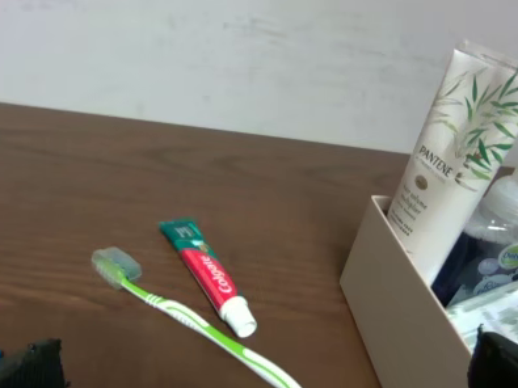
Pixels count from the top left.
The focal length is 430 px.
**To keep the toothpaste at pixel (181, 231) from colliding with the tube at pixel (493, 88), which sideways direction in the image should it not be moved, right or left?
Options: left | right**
right

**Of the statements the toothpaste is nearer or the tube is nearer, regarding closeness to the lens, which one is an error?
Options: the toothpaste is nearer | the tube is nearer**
the toothpaste is nearer

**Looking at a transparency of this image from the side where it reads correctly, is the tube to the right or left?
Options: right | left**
right

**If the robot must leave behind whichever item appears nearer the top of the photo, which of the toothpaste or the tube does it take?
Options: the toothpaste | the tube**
the toothpaste

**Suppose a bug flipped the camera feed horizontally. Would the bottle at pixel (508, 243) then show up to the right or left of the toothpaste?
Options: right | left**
left

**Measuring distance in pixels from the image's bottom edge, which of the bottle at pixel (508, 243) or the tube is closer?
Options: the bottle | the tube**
the bottle

